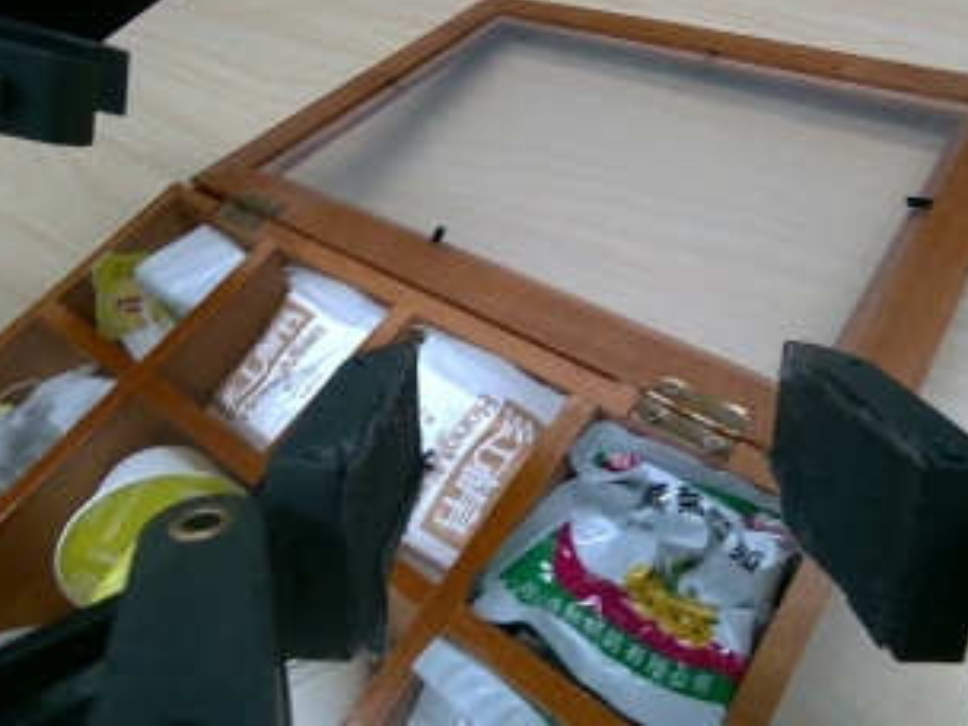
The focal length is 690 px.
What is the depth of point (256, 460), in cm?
18.2
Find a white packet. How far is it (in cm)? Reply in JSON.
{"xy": [488, 409], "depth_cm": 19.2}
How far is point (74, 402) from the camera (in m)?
0.219
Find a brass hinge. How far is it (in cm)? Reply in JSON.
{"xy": [705, 418], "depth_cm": 16.3}
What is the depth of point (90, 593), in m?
0.191
